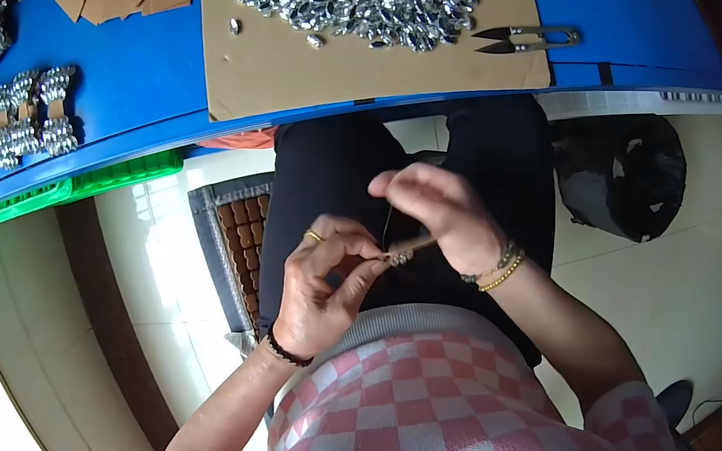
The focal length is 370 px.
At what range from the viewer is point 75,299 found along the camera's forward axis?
98.0 centimetres

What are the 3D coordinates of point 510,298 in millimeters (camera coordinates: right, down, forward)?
(127, 62, 294)

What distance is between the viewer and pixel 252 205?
18.23 inches

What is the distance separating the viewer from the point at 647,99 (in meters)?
0.41

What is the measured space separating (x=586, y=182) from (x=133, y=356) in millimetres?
1436

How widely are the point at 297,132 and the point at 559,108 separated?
1.896 ft

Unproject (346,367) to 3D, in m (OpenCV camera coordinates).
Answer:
(-0.012, 0.127, 0.316)

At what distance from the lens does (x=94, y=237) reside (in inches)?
37.64

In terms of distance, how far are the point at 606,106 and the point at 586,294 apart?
125.3cm

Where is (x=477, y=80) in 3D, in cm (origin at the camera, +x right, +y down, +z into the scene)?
(9.5, -11.6, 27.5)

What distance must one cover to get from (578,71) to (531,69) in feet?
0.17

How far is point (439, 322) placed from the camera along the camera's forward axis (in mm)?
346

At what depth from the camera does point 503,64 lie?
27.2 centimetres

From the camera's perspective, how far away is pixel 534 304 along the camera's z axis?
0.28 metres

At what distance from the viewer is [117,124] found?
279 mm

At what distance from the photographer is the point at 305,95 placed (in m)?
0.27
